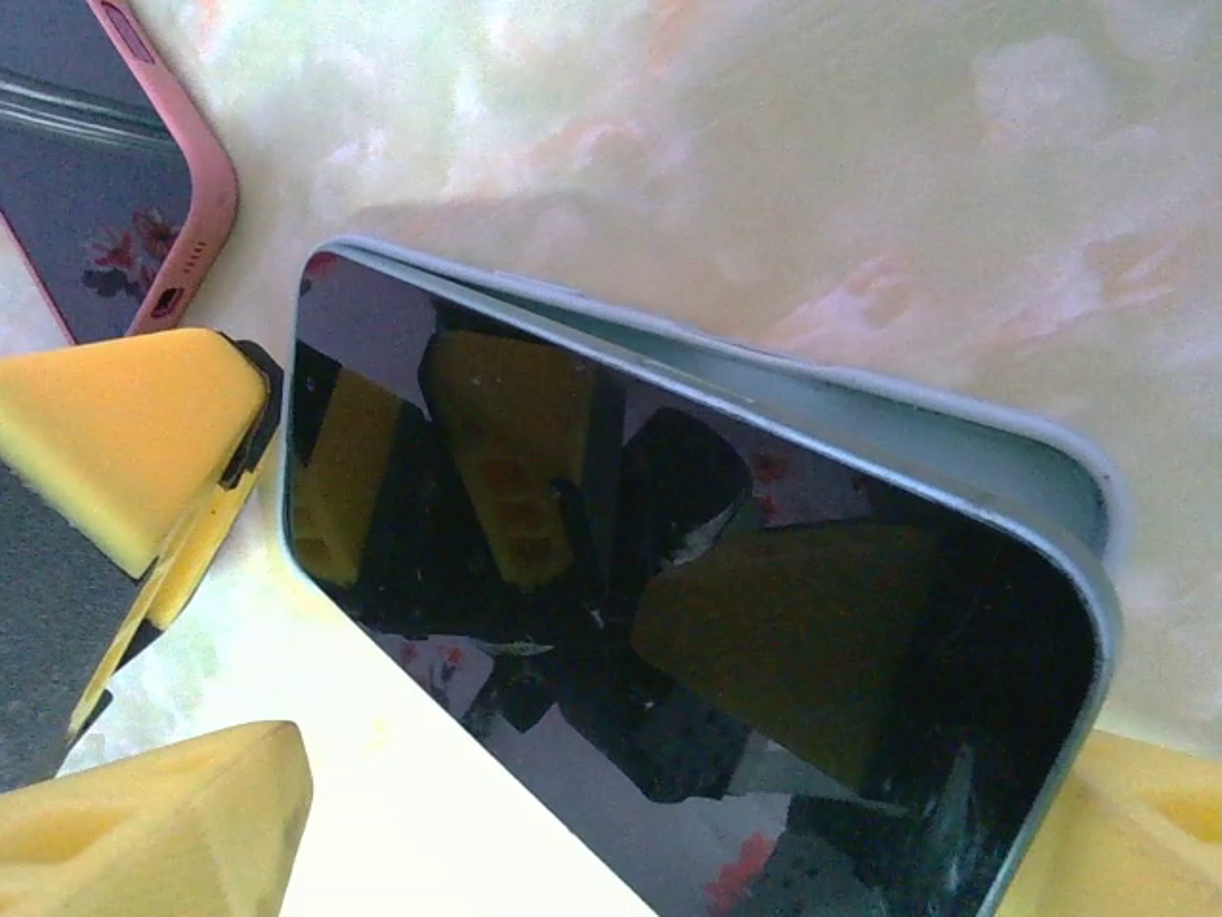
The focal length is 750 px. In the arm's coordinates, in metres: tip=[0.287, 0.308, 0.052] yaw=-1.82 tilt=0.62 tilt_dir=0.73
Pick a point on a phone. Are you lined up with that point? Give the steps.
Phone: pixel (795, 686)
Going straight down, the gripper lands at: (663, 722)
Error right in the image ≈ 0.020 m
Error up in the image ≈ 0.010 m
Image right, in the arm's axes = (cos(yaw), sin(yaw)) = (cos(-1.82), sin(-1.82)) = (-0.247, -0.969)
Image up, in the arm's axes = (-sin(yaw), cos(yaw)) = (0.969, -0.247)
Move = error right × image right + error up × image up = 0.020 × (-0.247, -0.969) + 0.010 × (0.969, -0.247) = (0.005, -0.022) m
Goal = tip + move = (0.287, 0.308) + (0.005, -0.022) = (0.292, 0.286) m
Length of the move = √(0.005² + (-0.022)²) = 0.023 m
Lined up (within 0.02 m)? 0.023 ≥ 0.02, so no
